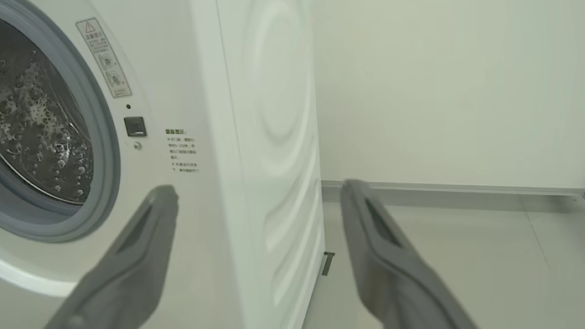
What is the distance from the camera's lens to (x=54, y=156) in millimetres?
599

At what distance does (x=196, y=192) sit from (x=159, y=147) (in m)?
0.060

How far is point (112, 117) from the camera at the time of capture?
433mm

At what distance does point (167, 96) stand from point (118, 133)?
97 mm

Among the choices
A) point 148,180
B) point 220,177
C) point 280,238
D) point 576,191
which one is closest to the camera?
point 220,177

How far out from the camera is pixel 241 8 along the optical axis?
0.424m

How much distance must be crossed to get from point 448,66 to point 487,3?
149 mm

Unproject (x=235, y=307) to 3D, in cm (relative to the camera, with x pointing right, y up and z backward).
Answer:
(-6.3, -16.6, -47.8)

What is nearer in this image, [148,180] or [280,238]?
[148,180]

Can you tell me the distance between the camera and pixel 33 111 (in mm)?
601

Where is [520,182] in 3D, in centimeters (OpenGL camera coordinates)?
(55.4, -4.6, -103.5)

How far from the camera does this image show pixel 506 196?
114.8 centimetres

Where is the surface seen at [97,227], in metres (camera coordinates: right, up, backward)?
(-0.247, -0.082, -0.517)

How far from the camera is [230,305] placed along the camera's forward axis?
1.571ft

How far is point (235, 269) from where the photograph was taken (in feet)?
1.491

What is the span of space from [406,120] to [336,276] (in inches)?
16.27

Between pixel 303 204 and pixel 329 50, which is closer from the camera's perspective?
pixel 303 204

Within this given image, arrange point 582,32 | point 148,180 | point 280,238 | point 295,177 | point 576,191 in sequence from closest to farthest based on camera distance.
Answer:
point 148,180, point 280,238, point 295,177, point 582,32, point 576,191

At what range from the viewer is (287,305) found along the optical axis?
0.649 meters

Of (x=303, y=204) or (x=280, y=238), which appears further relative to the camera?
(x=303, y=204)

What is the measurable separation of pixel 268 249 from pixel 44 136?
15.02 inches

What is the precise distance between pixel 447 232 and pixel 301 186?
0.500 m

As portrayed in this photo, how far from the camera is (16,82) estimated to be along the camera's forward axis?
23.26 inches
